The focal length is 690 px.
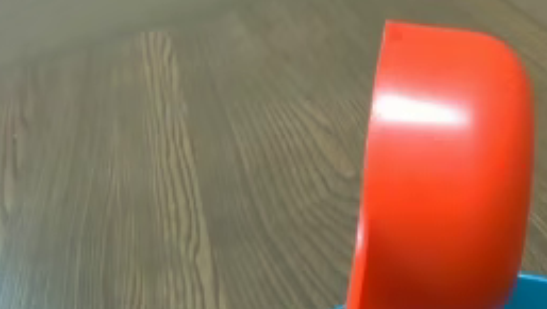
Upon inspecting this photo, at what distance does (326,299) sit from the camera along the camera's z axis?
43.3 cm

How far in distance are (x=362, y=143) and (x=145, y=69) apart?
0.350 metres

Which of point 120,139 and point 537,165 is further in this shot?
point 120,139

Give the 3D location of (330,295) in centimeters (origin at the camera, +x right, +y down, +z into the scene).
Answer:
(3.7, 9.0, 43.4)

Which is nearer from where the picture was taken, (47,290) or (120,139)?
(47,290)

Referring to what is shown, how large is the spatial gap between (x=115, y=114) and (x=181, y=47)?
6.19 inches

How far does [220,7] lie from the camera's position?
37.93 inches

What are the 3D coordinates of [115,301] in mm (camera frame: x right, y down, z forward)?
(-106, 101, 483)

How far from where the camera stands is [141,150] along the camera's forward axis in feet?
2.183

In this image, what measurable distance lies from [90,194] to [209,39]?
12.73 inches

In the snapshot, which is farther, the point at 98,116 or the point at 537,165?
the point at 98,116

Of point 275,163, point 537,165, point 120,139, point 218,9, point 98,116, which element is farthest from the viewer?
point 218,9

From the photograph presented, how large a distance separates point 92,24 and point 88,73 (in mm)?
106

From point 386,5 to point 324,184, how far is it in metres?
0.376

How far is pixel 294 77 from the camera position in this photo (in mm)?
726

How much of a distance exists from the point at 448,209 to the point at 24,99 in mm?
801

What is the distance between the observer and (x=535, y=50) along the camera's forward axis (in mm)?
661

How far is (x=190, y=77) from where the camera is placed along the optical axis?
2.574 feet

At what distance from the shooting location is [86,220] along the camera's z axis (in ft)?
1.903

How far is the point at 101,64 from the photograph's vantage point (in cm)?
87.7

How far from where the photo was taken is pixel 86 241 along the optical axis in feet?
1.821

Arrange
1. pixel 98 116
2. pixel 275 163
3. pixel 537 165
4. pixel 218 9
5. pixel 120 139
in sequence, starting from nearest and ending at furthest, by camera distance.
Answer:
pixel 537 165
pixel 275 163
pixel 120 139
pixel 98 116
pixel 218 9

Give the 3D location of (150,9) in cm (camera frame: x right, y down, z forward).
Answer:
(-15.7, -18.7, 94.8)
